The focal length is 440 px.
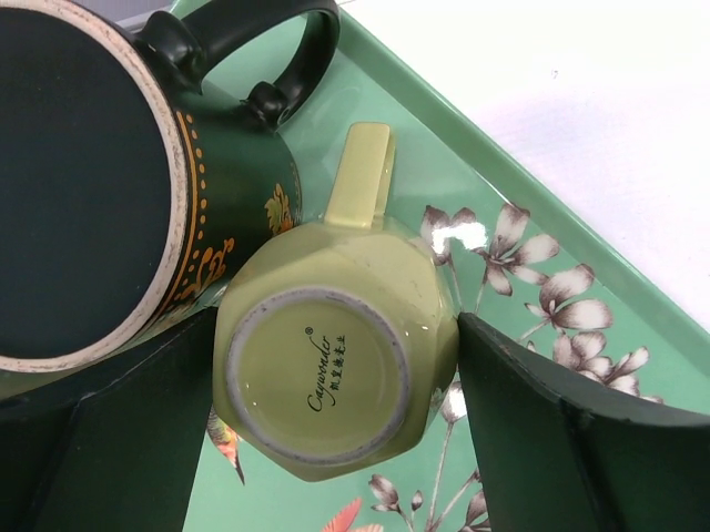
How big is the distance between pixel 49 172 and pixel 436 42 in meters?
0.170

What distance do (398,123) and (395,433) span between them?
149 millimetres

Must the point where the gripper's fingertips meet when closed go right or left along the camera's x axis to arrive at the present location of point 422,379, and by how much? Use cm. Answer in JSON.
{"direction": "right", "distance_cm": 2.2}

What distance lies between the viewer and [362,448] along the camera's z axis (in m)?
0.108

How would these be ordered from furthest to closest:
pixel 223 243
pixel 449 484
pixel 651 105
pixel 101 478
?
pixel 449 484
pixel 651 105
pixel 223 243
pixel 101 478

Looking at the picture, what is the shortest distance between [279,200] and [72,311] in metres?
0.085

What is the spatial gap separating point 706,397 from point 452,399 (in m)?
0.119

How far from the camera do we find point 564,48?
0.646ft

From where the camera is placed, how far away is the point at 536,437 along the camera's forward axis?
82mm

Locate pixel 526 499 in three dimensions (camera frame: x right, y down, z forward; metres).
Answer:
(0.035, 0.046, 0.087)

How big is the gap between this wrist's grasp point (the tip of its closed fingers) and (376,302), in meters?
0.049

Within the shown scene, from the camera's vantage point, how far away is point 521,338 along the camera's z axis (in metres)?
0.212

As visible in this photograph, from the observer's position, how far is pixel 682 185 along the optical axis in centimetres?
19.8

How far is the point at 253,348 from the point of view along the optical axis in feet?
0.358

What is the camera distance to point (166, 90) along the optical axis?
108 mm

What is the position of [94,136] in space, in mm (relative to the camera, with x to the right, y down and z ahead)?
(-66, -34, 111)

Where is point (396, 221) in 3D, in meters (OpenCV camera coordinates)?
(0.021, -0.024, 0.207)

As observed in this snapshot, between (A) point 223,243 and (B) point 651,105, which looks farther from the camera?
(B) point 651,105

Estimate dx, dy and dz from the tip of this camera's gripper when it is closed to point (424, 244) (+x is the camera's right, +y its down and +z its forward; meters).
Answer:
(0.039, -0.030, 0.061)

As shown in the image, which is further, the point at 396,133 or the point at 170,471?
the point at 396,133

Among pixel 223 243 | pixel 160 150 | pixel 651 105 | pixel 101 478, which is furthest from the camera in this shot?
pixel 651 105

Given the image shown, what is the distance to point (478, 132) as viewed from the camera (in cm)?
19.6

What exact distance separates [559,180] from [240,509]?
0.244 m

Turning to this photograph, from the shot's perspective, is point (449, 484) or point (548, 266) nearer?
point (548, 266)

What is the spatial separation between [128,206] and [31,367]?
2.14 inches

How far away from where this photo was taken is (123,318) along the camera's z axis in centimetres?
11.5

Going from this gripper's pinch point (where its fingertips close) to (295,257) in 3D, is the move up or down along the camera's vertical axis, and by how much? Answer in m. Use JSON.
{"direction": "up", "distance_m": 0.020}
